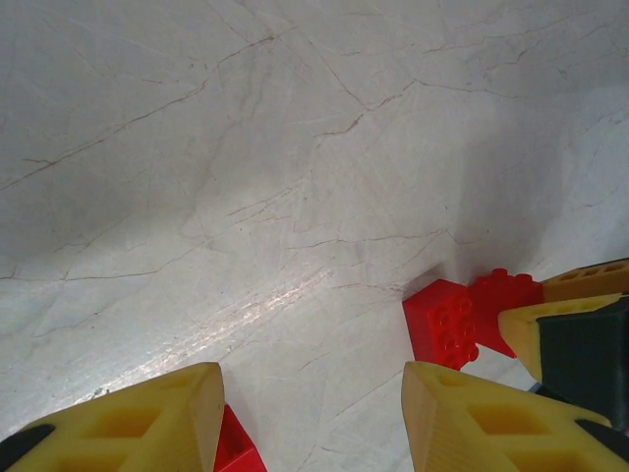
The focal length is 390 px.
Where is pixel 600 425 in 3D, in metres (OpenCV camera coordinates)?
(0.047, 0.030, 0.061)

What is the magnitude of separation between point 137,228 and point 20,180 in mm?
39

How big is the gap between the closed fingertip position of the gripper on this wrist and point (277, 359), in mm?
93

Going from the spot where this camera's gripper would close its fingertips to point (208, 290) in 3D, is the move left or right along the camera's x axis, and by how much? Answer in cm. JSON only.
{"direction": "left", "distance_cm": 4.2}

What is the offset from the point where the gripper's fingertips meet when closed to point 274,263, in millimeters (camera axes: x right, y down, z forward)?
(-16, -24, 82)

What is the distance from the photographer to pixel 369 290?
20.5cm

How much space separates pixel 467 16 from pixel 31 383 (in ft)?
0.875

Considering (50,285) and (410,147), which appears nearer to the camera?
(50,285)

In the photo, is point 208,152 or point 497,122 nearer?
point 208,152

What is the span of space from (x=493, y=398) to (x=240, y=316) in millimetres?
118

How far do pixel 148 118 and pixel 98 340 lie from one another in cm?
8.4

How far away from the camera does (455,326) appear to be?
21.4 cm

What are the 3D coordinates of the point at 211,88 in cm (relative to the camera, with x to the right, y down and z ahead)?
(-3.8, -5.8, 15.0)

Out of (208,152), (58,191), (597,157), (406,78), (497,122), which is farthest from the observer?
(597,157)

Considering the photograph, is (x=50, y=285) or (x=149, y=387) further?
(x=50, y=285)

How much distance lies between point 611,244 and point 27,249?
42.3 centimetres

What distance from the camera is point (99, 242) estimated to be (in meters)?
0.138

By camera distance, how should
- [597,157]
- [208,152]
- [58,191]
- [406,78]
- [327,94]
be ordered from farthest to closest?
[597,157] → [406,78] → [327,94] → [208,152] → [58,191]

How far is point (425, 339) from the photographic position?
215 millimetres

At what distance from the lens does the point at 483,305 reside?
0.232 m

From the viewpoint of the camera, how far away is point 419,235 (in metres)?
0.218

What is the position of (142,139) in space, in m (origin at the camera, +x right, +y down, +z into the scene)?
(-0.061, -0.036, 0.140)

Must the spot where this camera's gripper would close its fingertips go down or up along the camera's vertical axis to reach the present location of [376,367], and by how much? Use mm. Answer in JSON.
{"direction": "down", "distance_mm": 38}

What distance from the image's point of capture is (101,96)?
132 mm

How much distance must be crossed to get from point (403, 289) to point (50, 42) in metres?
0.190

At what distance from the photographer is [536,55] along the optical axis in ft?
0.819

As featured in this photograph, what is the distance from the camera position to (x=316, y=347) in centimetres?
19.3
